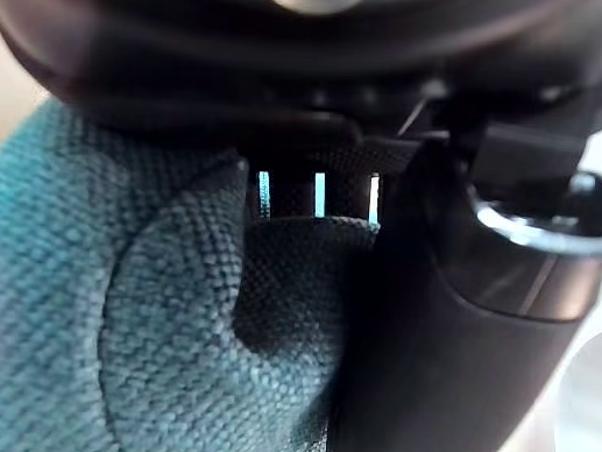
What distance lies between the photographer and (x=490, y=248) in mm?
45

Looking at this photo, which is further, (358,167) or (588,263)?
(358,167)

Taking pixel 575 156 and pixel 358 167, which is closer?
pixel 575 156

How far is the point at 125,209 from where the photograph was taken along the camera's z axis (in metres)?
0.05

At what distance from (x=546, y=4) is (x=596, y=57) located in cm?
1.3

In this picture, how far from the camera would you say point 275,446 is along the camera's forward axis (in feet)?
0.19

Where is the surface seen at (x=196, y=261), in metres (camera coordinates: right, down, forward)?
(-0.016, 0.005, 0.052)

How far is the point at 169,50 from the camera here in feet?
0.15

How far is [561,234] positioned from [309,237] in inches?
1.56

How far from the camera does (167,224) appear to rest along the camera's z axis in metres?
0.05

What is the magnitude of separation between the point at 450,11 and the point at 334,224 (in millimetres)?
37

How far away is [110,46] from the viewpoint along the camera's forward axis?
0.05 m

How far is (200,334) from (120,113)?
0.112ft

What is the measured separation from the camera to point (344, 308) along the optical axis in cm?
6.0

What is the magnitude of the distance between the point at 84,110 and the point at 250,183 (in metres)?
0.03

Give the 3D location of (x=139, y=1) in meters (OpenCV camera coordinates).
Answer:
(-0.018, -0.024, 0.042)

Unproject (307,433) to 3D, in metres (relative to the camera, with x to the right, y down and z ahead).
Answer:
(0.001, 0.038, 0.060)

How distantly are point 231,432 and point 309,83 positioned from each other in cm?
5.3

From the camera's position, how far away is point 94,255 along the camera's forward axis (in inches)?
1.97

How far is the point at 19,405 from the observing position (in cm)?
4.8
